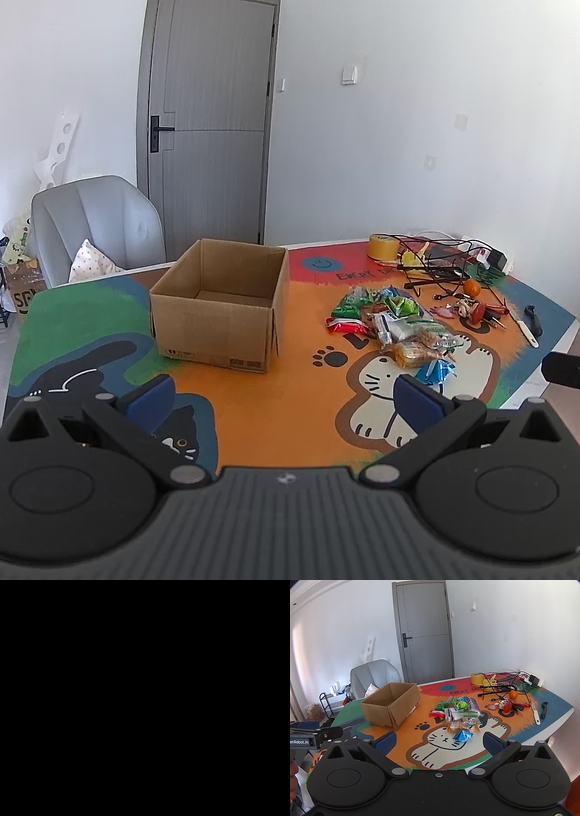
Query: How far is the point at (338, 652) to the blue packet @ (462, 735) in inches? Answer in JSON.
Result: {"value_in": 92.7}
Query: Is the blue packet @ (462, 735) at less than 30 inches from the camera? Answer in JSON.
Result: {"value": true}
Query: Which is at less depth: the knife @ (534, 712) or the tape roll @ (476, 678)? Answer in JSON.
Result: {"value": "knife"}
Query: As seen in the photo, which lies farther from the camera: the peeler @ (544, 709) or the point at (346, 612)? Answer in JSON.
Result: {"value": "point at (346, 612)"}
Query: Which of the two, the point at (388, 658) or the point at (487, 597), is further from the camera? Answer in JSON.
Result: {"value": "point at (388, 658)"}
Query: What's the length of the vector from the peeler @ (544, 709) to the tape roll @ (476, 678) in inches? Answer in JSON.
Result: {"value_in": 16.3}
